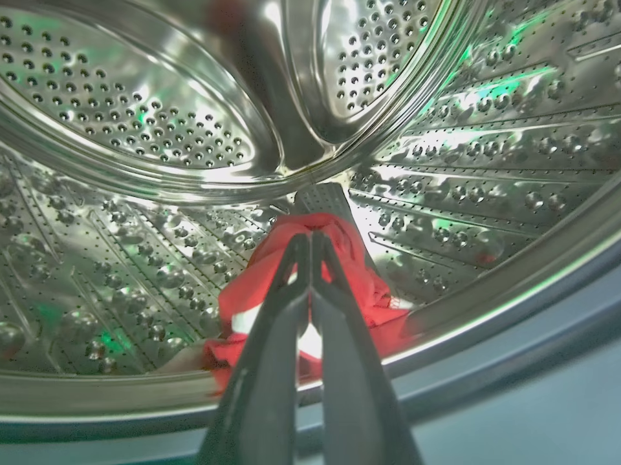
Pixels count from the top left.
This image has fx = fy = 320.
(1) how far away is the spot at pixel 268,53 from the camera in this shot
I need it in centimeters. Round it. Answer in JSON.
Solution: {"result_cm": 33}
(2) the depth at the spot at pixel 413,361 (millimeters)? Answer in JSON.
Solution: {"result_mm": 182}
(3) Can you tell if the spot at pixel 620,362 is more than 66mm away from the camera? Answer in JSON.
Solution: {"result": true}
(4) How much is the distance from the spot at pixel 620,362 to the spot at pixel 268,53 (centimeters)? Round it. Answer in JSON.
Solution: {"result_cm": 36}
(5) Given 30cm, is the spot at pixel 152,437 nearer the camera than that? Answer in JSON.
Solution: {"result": true}
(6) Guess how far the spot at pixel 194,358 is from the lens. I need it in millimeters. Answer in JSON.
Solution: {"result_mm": 202}
